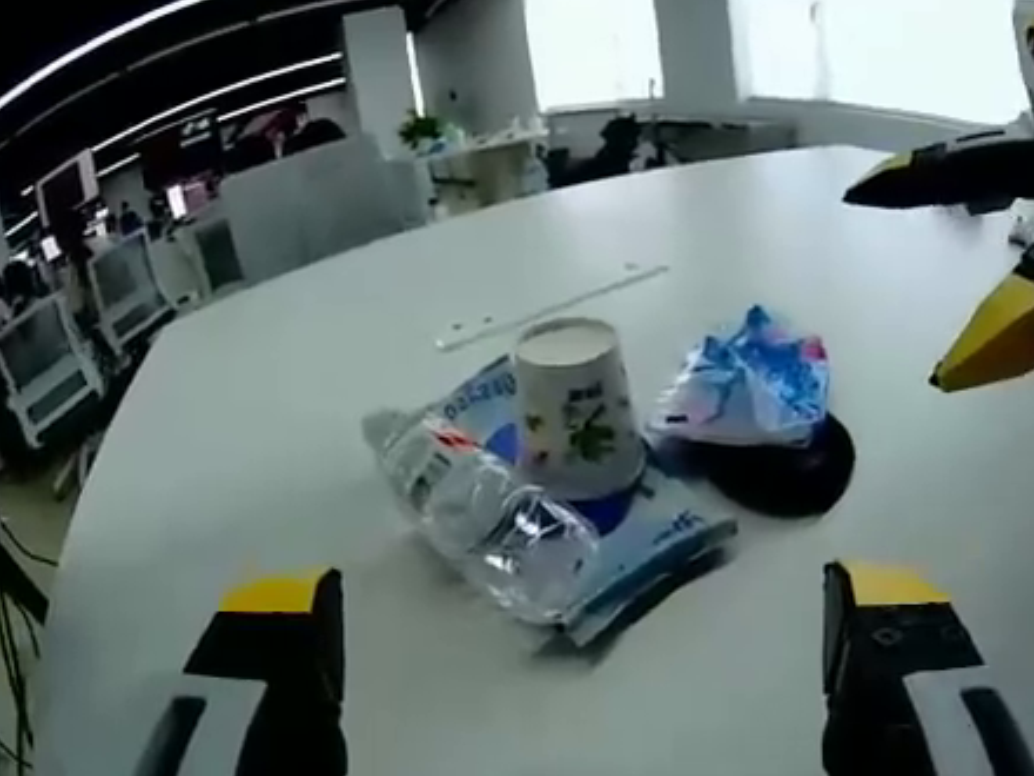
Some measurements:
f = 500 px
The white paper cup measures 0.06 m across.
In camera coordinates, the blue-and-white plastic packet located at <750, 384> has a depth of 0.25 m.
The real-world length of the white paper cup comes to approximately 0.10 m.
